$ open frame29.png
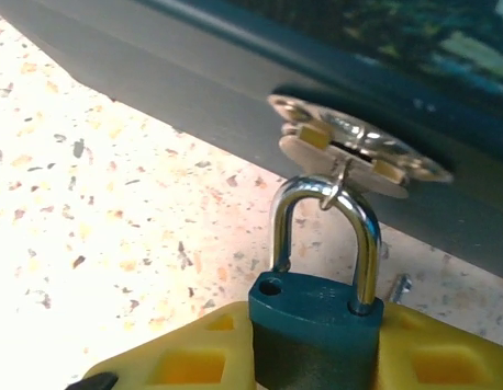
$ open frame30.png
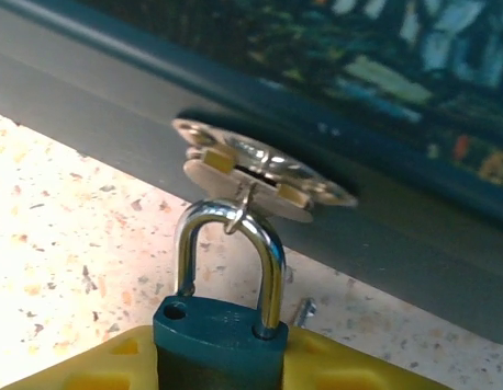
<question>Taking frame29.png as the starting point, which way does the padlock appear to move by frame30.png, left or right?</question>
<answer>Left</answer>
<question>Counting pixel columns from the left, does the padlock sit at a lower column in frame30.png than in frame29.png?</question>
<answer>Yes</answer>
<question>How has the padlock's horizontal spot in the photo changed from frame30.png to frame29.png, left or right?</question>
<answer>Right</answer>
